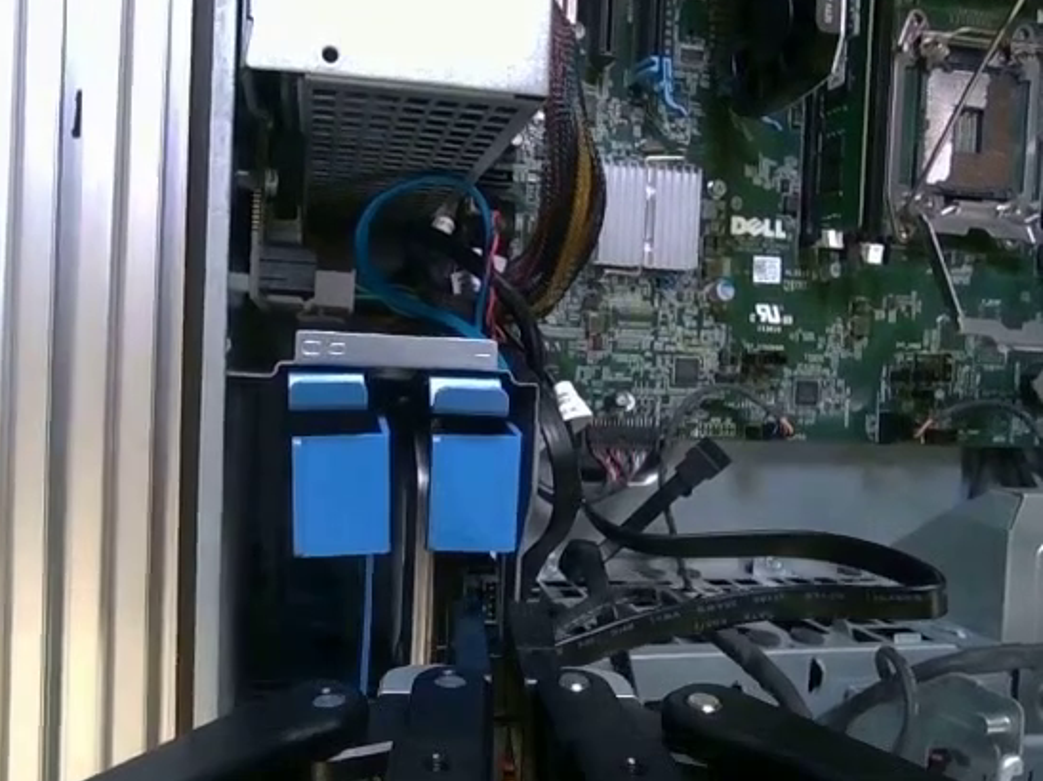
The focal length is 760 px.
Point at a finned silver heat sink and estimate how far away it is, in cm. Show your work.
Pixel: (647, 218)
Endpoints: (645, 270), (652, 165)
Span in the image = sqrt((652 - 645)**2 + (270 - 165)**2) = 105 px
Actual span ~ 4.2 cm
Depth = focal length * actual span / span in the image = 760 * 4.2 / 105 = 30.4 cm
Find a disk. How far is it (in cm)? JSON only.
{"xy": [471, 469], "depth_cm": 16.6}
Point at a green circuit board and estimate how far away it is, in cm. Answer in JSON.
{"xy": [777, 220], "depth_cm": 32.2}
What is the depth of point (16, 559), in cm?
29.6
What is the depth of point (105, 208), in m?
0.30
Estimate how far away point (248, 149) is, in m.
0.17
